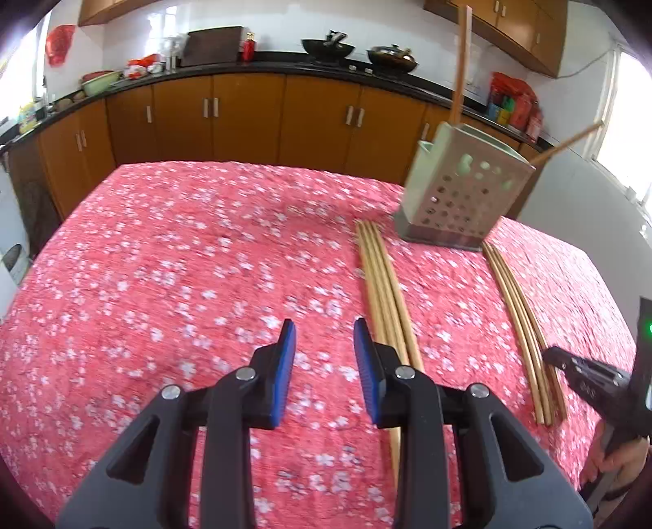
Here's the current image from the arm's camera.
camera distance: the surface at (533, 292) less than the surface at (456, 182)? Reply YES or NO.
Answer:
NO
